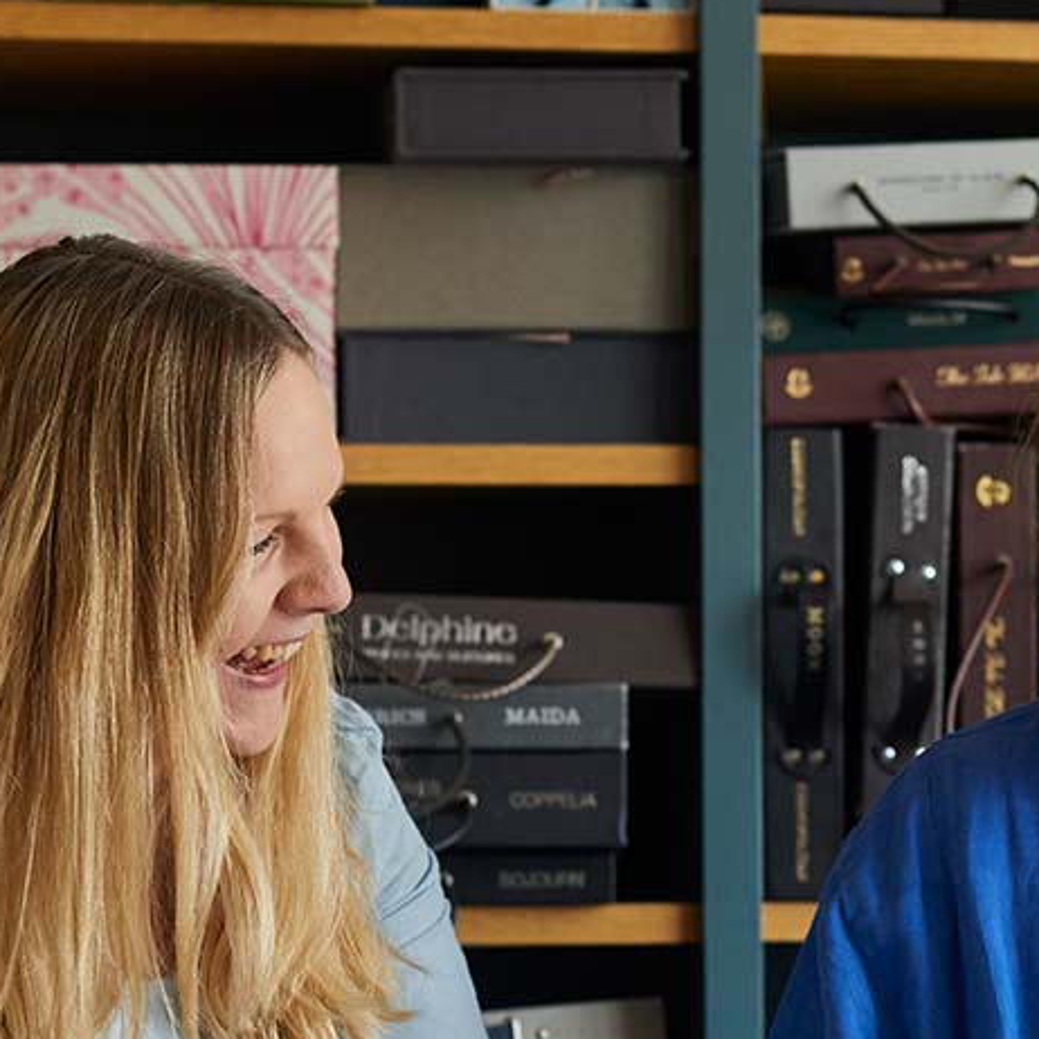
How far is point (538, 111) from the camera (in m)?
2.307
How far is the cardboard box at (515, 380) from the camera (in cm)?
235.9
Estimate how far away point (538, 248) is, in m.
2.354
